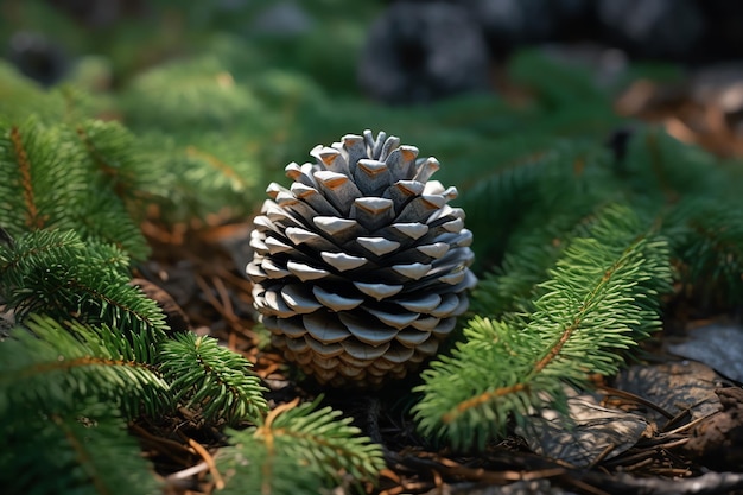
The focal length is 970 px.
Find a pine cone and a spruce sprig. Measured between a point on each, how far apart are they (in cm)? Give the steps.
Pine cone: pixel (361, 261), depth ~ 29.5 cm
Spruce sprig: pixel (552, 335), depth ~ 29.0 cm
Offset in the image plane ~ 6.2 cm
Depth offset = 29.5 - 29.0 = 0.5 cm
Distance = sqrt(offset in the image plane**2 + depth offset**2) = sqrt(6.2**2 + 0.5**2) = 6.2 cm
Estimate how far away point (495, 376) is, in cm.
27.3
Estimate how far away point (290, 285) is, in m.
0.31
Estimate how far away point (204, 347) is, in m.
0.29
